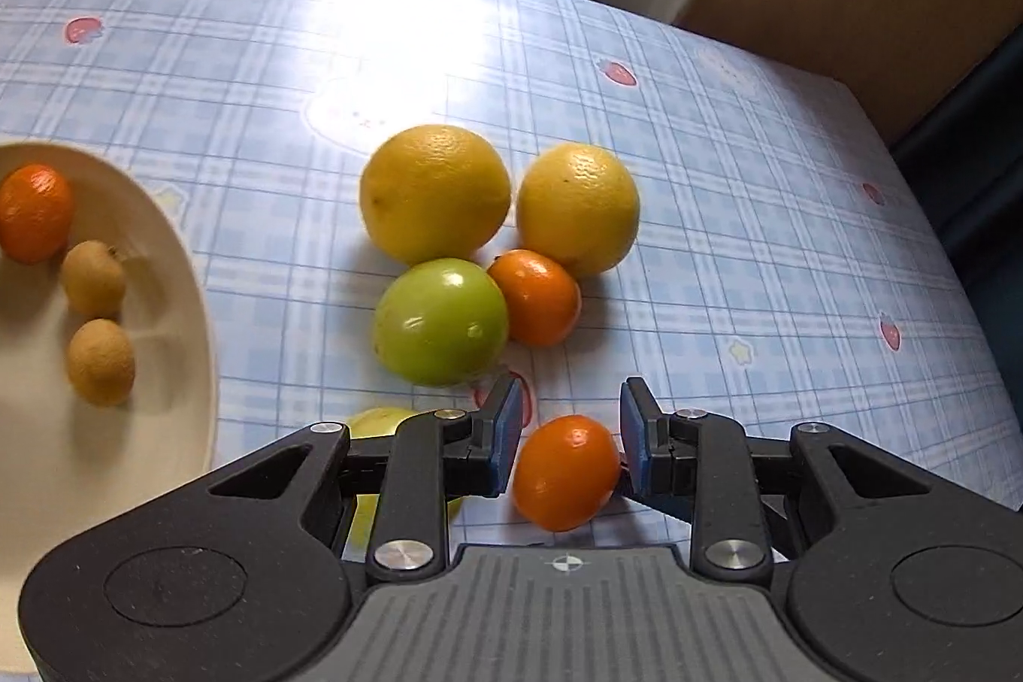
If y counts upward from the bottom of the image, does max(y of the fruit at pixel 436,186, y of the green apple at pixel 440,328) equal the y of the fruit at pixel 436,186?
Yes.
On which side should I place a label so it stays clear of the cream plate at pixel 119,464, right or left?
Right.
If objects were handed over in order from the top of the image to the bottom, which of the fruit at pixel 436,186 or the green apple would be handed over last?
The green apple.
